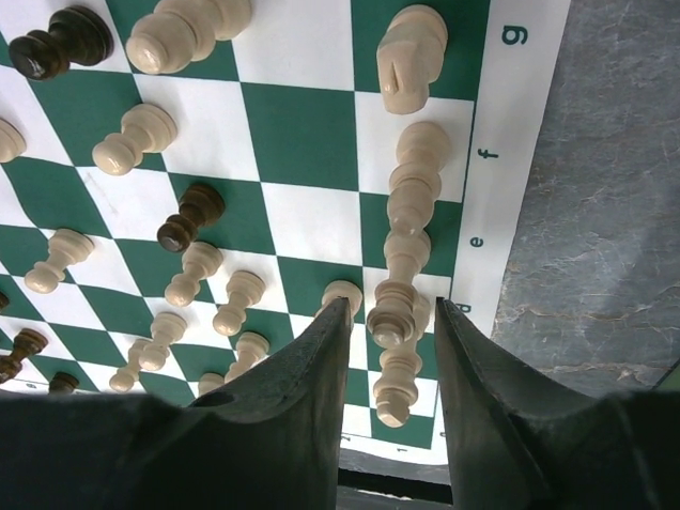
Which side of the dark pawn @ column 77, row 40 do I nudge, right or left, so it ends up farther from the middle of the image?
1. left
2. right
2
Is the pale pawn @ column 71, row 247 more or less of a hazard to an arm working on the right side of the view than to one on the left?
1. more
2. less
2
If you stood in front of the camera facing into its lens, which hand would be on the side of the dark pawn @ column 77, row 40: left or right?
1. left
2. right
2
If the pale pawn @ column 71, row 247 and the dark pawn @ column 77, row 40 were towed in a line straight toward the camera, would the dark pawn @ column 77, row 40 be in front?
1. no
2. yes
2
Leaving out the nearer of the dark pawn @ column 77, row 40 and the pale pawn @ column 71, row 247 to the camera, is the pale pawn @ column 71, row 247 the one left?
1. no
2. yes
2
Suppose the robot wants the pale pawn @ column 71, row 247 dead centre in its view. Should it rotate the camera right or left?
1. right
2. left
2
